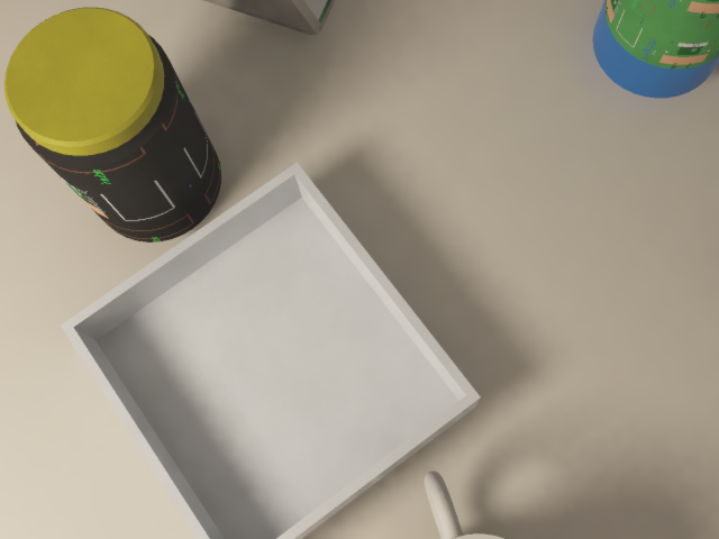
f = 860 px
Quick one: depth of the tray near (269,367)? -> About 55.6cm
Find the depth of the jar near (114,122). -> About 44.6cm
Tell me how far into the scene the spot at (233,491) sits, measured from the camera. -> About 53.4cm
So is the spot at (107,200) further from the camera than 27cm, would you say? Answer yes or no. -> Yes
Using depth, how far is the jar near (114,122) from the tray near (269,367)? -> About 19.0cm
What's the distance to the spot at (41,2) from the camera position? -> About 64.8cm
